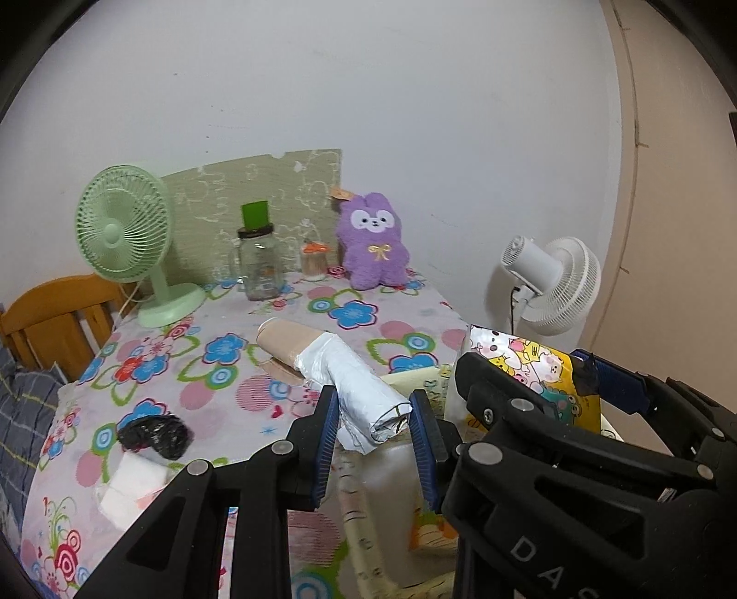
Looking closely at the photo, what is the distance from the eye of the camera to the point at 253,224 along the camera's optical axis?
457 millimetres

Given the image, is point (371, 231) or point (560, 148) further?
point (560, 148)

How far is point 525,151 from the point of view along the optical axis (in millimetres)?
613

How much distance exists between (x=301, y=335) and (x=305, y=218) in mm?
538

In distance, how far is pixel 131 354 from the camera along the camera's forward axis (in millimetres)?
365

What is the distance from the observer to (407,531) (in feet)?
0.58

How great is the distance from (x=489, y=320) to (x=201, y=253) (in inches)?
34.32

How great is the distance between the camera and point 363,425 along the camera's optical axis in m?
0.11

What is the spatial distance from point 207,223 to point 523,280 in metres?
0.78

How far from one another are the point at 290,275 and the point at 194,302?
8.93 inches

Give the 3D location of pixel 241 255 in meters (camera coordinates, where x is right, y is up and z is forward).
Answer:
(-0.240, 0.121, 0.472)

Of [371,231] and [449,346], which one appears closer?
[449,346]

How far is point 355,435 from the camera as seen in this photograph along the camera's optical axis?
0.380ft

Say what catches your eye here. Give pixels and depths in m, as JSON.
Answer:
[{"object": "flowered bench", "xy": [230, 368], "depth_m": 0.353}, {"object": "pale yellow fabric basket", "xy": [368, 548], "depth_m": 0.102}]

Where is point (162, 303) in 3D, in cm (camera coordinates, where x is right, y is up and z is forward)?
(-43.3, 3.8, 47.1)

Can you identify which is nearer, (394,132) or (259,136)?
(259,136)

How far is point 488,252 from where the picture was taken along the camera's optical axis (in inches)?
29.85

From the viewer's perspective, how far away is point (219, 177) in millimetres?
496
